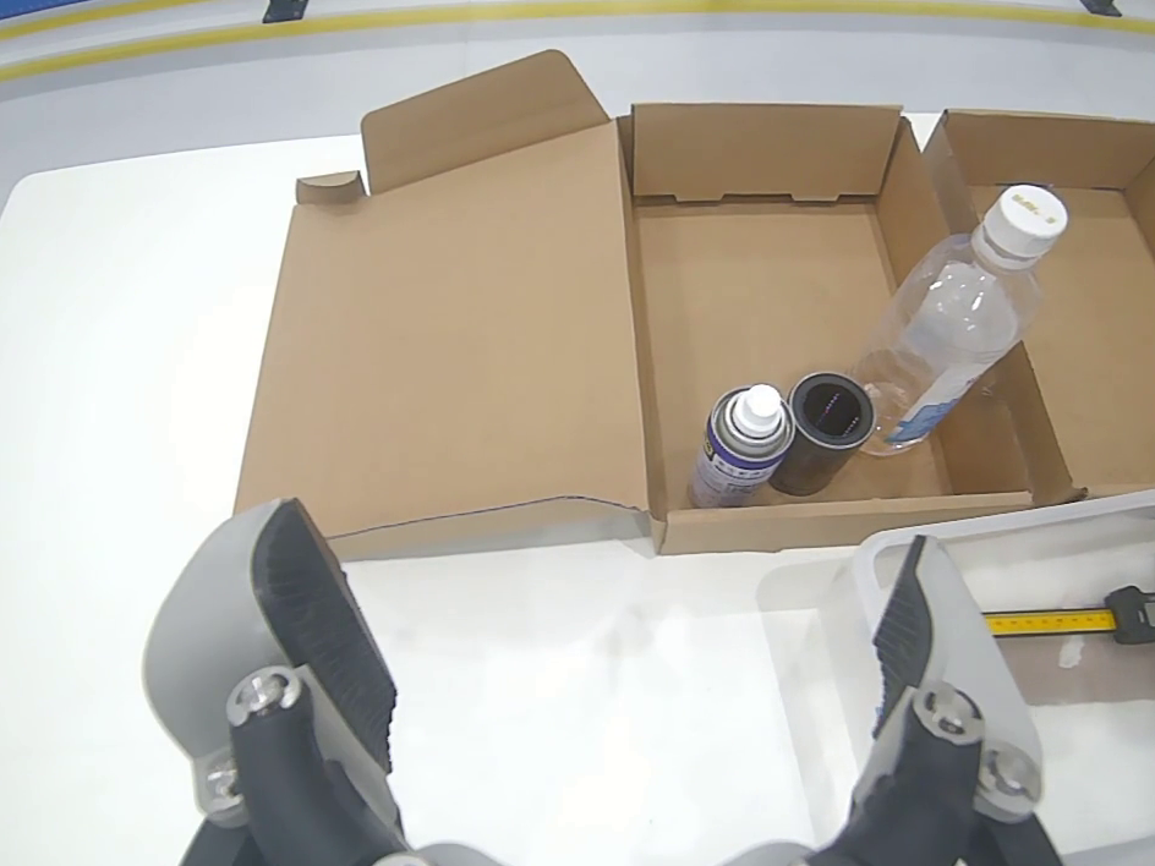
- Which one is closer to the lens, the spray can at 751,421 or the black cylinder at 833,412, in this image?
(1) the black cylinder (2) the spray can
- 2
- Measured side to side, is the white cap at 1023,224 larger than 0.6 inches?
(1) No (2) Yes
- 2
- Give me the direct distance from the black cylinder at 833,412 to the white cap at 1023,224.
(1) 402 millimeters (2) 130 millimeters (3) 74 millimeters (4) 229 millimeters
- 2
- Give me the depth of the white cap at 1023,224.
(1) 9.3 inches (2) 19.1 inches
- 1
